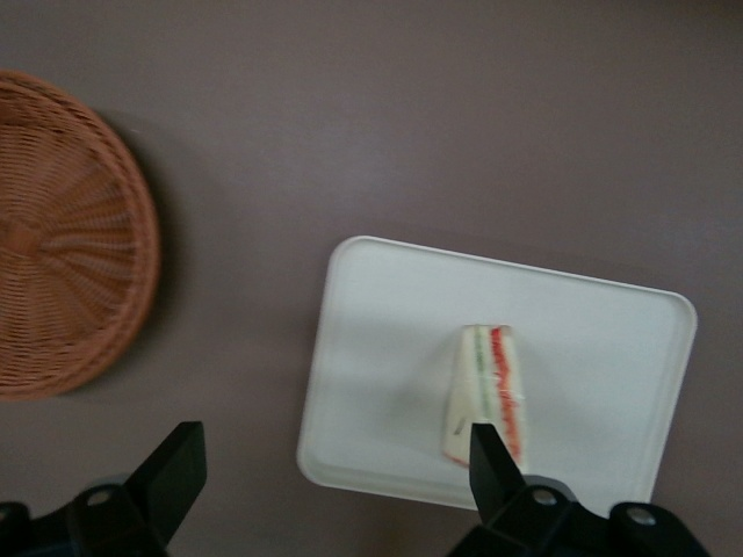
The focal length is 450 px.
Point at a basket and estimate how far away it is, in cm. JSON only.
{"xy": [58, 232], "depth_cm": 43.3}
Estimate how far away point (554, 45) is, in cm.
43.2
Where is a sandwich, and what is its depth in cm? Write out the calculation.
Pixel: (488, 389)
Endpoints: (448, 395), (521, 395)
Apparent span = 521 − 448 = 73 px
True span ≈ 7.5 cm
Distance = focal length × true span / apparent span = 450 × 7.5 / 73 = 46.2 cm
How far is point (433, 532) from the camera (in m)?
0.486
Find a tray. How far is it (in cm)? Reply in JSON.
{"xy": [383, 337], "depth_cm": 46.2}
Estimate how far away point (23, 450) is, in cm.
47.0
